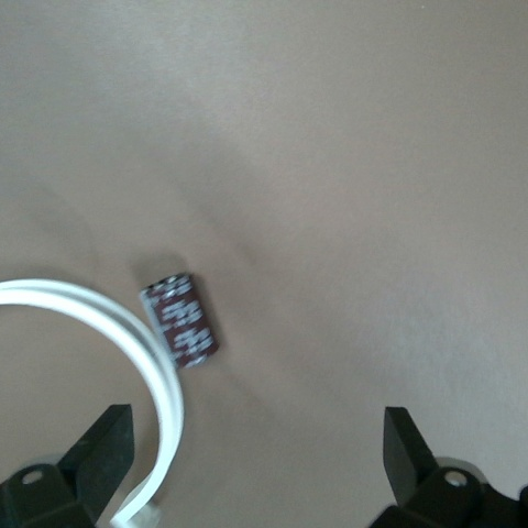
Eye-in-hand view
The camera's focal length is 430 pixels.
Q1. In the wrist-mounted camera's picture, how far above or below the tool's aim does the dark brown cylindrical electrolytic capacitor appear? In millimetres, please. Return JSON. Positive means down.
A1. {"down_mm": -39}

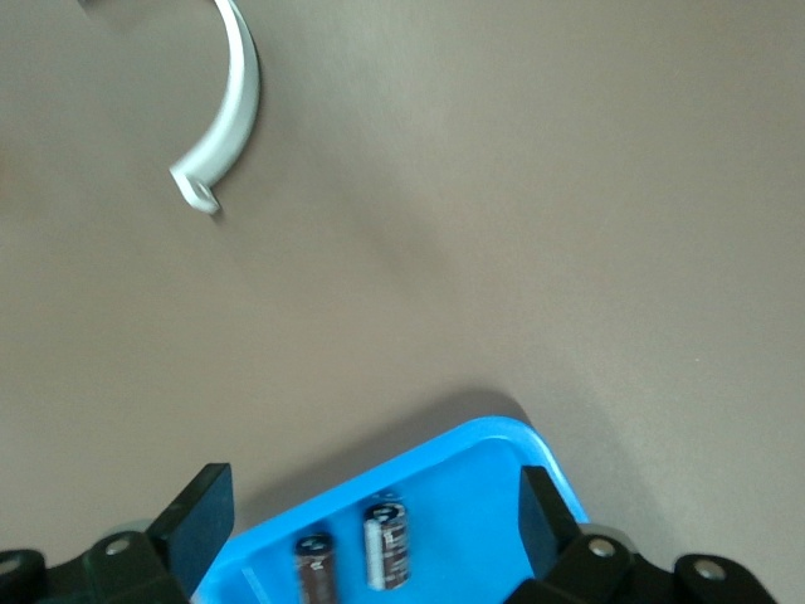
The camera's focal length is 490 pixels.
Q2. In the wrist-mounted camera's picture, how far above or below the tool's aim does the dark brown cylindrical electrolytic capacitor at pixel column 315, row 550 appear? In millimetres, please. Return JSON. Positive means down.
A2. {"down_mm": 115}

